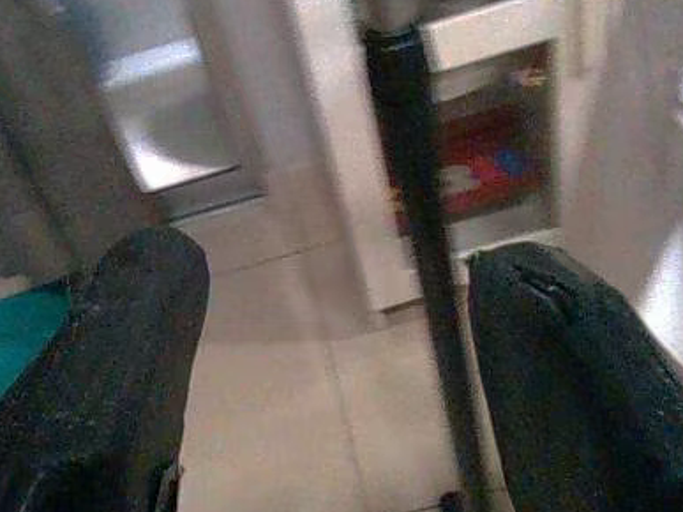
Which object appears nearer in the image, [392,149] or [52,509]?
[52,509]

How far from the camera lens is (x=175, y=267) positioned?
8.7 centimetres

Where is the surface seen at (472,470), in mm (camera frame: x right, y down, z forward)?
(93, 154, 539)

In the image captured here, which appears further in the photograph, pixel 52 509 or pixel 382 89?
pixel 382 89

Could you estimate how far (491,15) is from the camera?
0.834 m

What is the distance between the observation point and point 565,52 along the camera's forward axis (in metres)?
0.884

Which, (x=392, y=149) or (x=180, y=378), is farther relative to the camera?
(x=392, y=149)

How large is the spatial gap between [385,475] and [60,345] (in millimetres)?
939

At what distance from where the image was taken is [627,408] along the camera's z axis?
67 millimetres

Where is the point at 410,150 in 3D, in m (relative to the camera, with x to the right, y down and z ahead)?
(0.032, -0.050, 0.343)

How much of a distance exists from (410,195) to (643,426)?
0.300 metres

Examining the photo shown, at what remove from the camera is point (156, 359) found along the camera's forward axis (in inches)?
2.78

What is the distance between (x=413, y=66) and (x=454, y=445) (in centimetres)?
30.4

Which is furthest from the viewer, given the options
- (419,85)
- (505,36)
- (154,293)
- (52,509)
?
(505,36)

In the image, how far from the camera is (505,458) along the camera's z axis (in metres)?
0.093

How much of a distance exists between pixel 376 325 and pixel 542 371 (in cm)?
107.4

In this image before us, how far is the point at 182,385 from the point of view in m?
0.085

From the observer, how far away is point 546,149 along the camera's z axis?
996mm

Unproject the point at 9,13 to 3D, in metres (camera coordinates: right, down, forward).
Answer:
(-0.455, -0.333, 0.930)

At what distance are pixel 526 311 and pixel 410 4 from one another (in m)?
0.243

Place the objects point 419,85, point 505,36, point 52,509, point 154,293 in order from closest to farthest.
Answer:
point 52,509
point 154,293
point 419,85
point 505,36

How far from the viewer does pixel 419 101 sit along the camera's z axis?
326 millimetres
